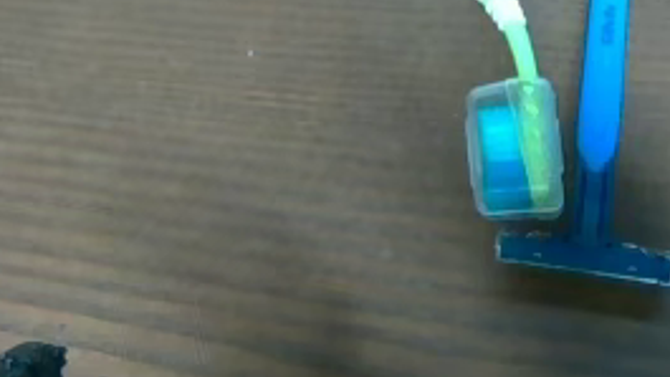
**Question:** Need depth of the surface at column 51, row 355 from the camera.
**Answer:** 102 mm

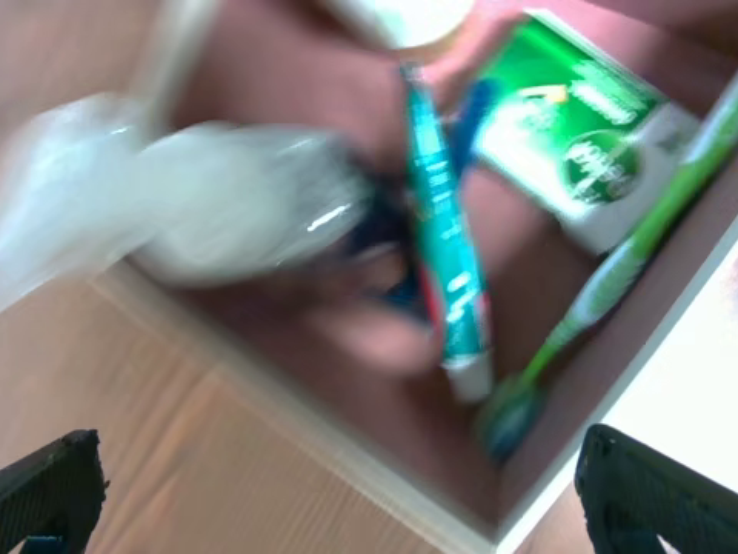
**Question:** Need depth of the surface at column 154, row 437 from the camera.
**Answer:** 307 mm

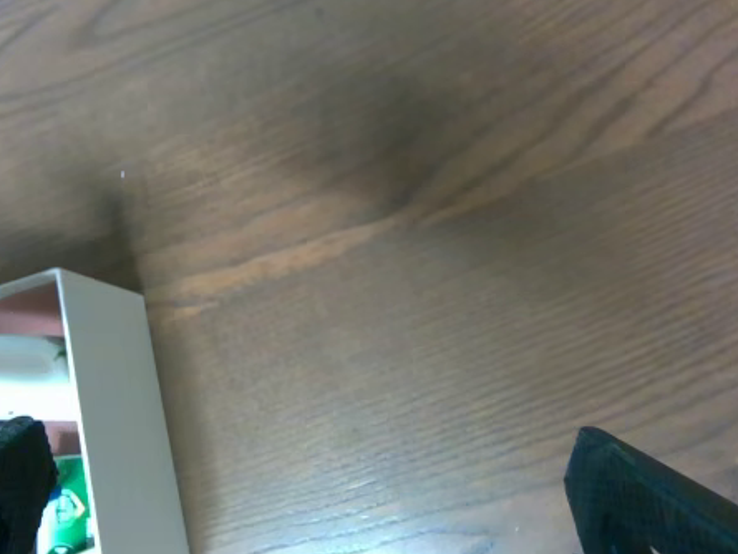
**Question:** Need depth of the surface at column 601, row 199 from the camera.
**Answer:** 339 mm

